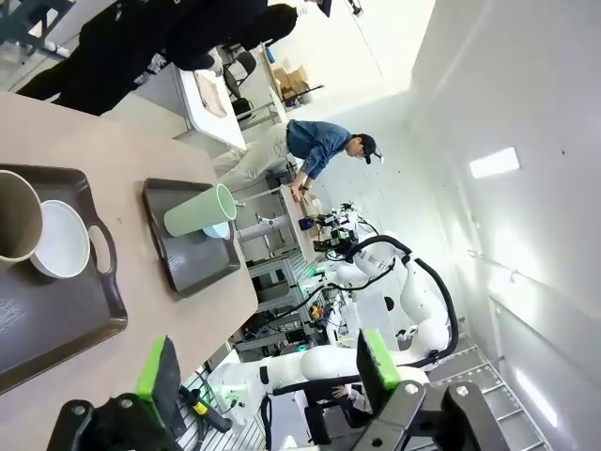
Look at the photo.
If I drew a straight line from the tan cup at x=14, y=215 to point x=206, y=80, how long would it be? Answer in a sentence.
I'd say 1.31 m.
Which is at a greater distance from the camera, the tan cup at x=14, y=215 or point x=206, y=80? Answer in a sentence.
Point x=206, y=80 is farther.
Quick one: depth of point x=564, y=318? Tell me briefly.
About 2.37 m from the camera.
Would you say point x=251, y=78 or point x=198, y=373 is farther from the camera? Tell me briefly.
Point x=251, y=78, by depth.
Which one is less deep in the scene, point x=503, y=40 or point x=402, y=113? Tell me briefly.
Point x=503, y=40, I think.
